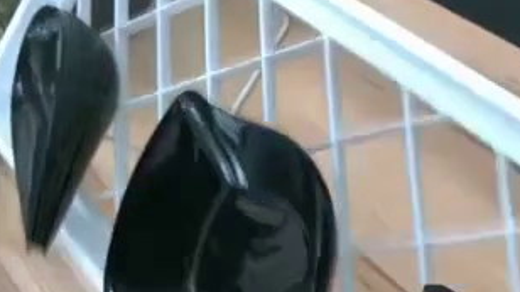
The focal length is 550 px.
### To tow the slim teardrop toward the nearer side edge of the picture, do you pull it right?
No.

### If the slim teardrop were pushed directly away from the centre of the photo, which way would it move in the image, right or left?
Left.

